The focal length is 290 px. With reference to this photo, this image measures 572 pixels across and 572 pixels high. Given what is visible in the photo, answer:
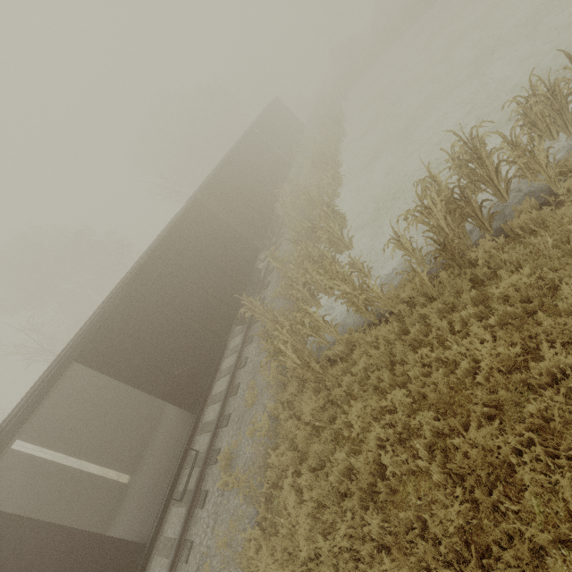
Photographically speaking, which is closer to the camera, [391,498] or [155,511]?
[391,498]

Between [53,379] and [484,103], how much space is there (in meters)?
15.5

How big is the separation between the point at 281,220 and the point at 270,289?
6.31 metres

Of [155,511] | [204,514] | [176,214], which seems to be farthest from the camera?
[176,214]

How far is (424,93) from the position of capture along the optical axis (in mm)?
15242

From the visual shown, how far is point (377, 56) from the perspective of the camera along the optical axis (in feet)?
97.2

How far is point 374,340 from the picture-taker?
255 inches

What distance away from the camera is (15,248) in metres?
28.0

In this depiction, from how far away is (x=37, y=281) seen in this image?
1085 inches

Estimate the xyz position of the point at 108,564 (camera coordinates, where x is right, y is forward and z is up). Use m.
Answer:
(-3.49, 5.62, -5.48)

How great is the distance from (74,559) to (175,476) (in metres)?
2.10

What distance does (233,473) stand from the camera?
7.29m

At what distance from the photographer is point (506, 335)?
4.55 meters

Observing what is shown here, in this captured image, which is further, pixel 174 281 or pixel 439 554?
pixel 174 281

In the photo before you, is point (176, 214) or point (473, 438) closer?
point (473, 438)

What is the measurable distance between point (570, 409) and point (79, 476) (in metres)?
11.5

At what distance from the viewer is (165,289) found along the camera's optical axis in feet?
30.6

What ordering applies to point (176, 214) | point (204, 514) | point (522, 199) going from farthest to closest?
1. point (176, 214)
2. point (204, 514)
3. point (522, 199)

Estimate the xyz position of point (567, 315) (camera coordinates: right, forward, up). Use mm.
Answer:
(4206, 4266, -433)

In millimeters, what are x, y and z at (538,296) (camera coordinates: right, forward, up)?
(4190, 4746, -171)

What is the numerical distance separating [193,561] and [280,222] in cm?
1499

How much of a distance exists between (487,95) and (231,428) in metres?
14.6
